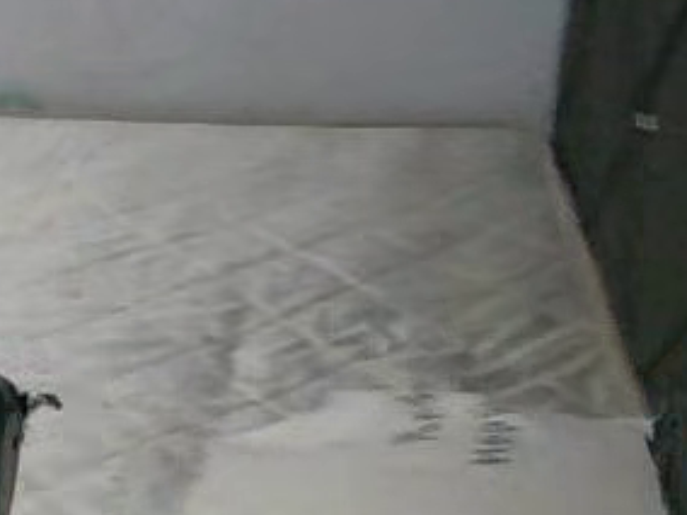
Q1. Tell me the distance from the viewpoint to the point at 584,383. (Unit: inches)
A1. 31.1 inches

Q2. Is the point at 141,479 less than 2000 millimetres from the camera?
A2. yes

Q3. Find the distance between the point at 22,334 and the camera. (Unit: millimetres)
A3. 828 millimetres

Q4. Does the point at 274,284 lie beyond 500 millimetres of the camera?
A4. yes

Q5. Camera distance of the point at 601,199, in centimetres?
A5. 94.6 centimetres

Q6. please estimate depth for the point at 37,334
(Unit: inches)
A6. 32.6 inches

